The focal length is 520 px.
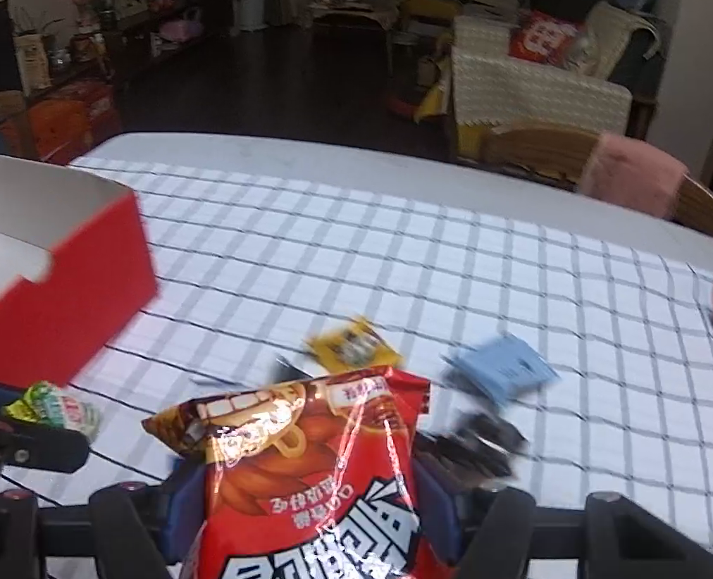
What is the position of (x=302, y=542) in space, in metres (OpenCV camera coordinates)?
(-0.013, 0.064, 0.122)

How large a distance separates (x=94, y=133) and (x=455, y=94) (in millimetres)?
1695

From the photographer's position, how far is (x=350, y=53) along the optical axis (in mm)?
3703

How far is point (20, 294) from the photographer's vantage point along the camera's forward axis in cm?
29.7

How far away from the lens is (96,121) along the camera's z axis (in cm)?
227.6

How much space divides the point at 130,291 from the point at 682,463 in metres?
0.469

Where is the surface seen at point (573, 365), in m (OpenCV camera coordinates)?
(0.184, 0.060, 0.414)

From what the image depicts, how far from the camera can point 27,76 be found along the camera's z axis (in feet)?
6.937

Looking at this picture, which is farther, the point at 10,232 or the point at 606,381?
the point at 10,232

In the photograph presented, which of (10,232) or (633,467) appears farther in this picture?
(10,232)

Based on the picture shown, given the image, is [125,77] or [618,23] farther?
[125,77]

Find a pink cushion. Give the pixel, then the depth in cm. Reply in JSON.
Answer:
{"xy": [635, 174], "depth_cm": 73.0}

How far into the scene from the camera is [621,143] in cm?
74.5

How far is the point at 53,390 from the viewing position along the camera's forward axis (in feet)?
0.638

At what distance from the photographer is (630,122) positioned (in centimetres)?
181.2

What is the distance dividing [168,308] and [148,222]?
15.3cm

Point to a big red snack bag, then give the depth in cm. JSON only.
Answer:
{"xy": [318, 495], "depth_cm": 13.0}

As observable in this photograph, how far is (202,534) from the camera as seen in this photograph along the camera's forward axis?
0.385 ft

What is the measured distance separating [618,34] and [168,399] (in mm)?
2113
